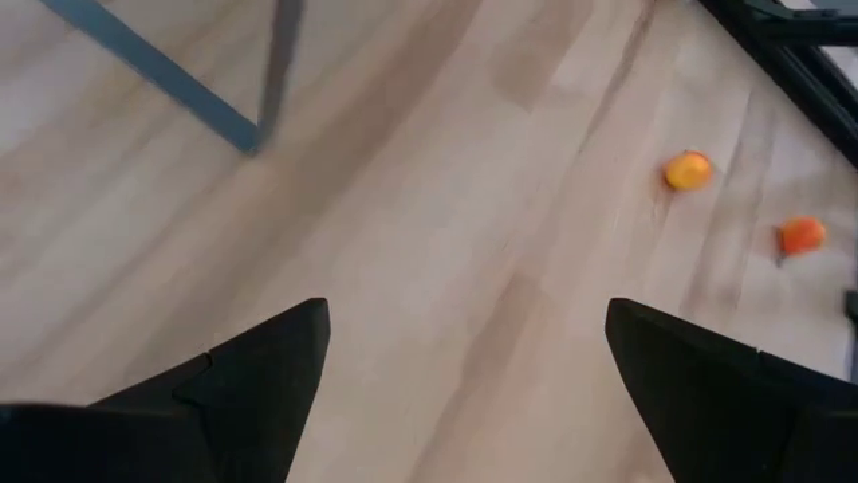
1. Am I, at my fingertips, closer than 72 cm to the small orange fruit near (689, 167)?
yep
